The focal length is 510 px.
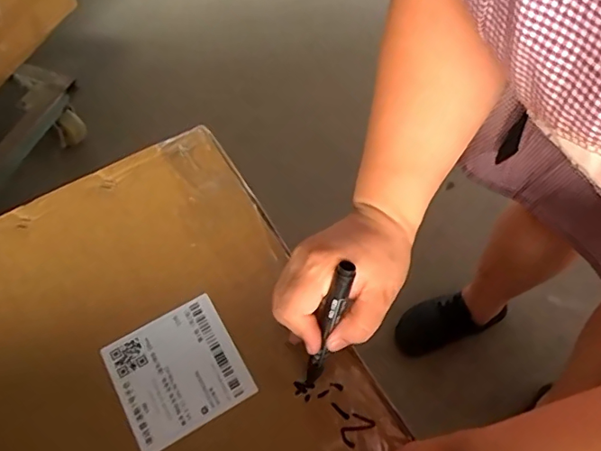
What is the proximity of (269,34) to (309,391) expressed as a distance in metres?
1.76

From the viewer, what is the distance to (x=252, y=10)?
1.91 meters

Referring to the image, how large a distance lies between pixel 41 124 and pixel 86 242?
2.643ft

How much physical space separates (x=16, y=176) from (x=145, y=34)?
675 mm

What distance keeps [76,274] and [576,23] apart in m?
0.43

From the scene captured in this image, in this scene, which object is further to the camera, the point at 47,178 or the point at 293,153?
the point at 293,153

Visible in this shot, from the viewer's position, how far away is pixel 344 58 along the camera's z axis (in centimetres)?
210.8

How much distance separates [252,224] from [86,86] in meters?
1.15

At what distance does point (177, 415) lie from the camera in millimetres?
407

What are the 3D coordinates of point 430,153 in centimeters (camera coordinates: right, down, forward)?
(9.7, -5.4, 37.8)

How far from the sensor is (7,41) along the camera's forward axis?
1.18 meters

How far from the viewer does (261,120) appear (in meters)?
1.96

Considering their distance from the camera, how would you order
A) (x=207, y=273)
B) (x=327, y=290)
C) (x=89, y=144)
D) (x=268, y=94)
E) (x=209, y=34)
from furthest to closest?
(x=268, y=94), (x=209, y=34), (x=89, y=144), (x=207, y=273), (x=327, y=290)

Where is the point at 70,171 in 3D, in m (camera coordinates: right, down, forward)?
(-0.604, -0.141, 1.348)

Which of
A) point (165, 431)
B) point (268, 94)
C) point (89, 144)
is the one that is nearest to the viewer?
point (165, 431)

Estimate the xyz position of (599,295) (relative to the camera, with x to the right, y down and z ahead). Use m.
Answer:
(0.634, 0.148, 1.060)

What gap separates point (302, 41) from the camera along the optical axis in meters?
2.02

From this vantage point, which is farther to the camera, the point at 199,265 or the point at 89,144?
the point at 89,144

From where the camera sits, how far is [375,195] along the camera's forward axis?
0.39 m

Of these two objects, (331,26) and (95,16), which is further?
(331,26)

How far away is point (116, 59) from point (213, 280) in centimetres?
126.3

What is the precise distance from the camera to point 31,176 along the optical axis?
121.0 centimetres

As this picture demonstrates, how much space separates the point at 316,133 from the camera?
2082 mm
